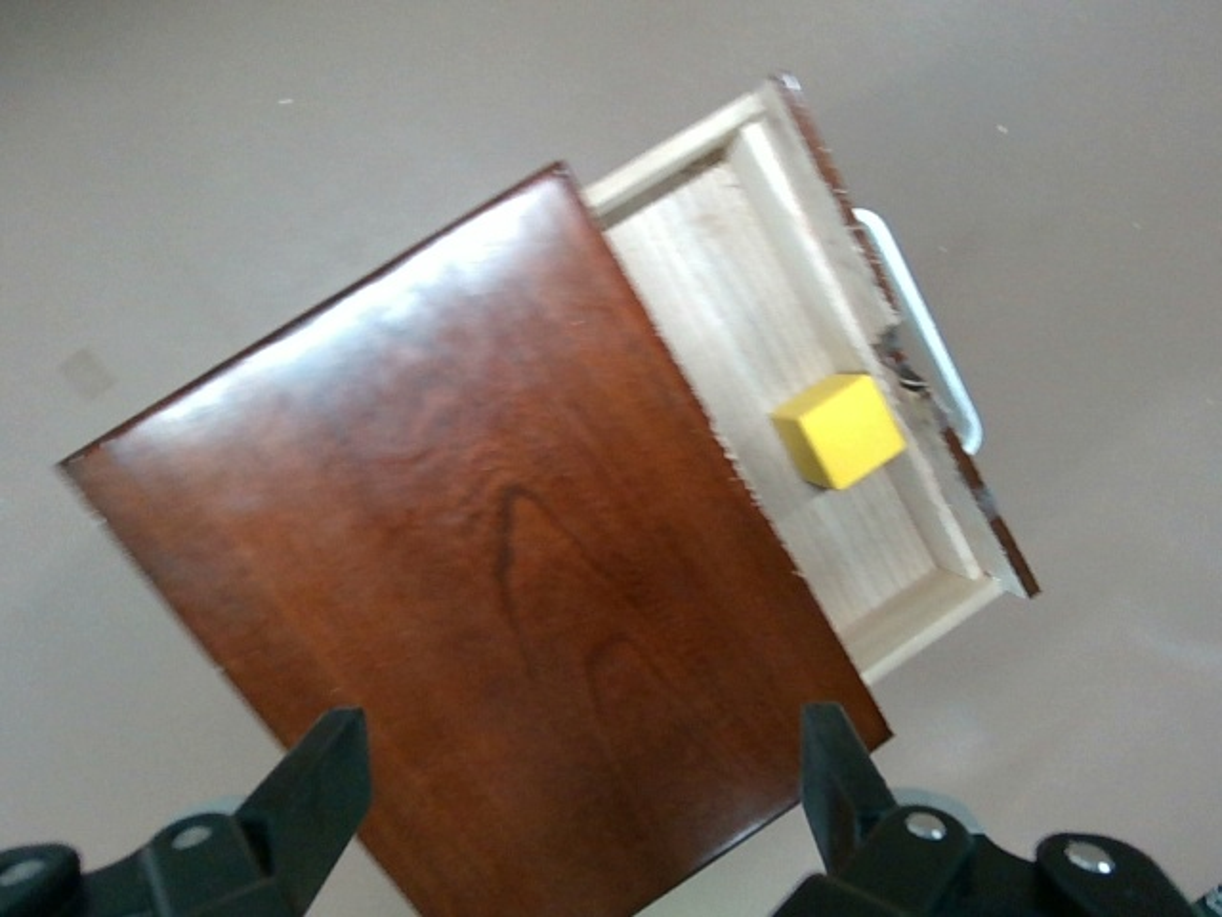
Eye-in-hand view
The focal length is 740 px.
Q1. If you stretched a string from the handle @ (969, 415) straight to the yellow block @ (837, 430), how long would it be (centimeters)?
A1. 10.2cm

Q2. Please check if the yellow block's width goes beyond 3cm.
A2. yep

